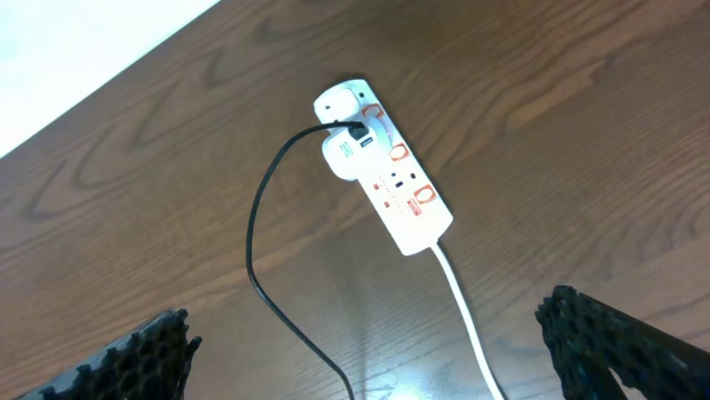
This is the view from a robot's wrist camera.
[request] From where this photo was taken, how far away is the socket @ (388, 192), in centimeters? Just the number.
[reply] 39
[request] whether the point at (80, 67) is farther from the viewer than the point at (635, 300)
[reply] yes
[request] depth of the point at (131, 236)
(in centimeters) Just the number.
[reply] 48
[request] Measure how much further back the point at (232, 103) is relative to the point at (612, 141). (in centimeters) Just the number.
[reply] 9
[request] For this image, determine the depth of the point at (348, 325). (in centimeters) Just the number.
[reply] 41
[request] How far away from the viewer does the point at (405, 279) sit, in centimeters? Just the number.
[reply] 40
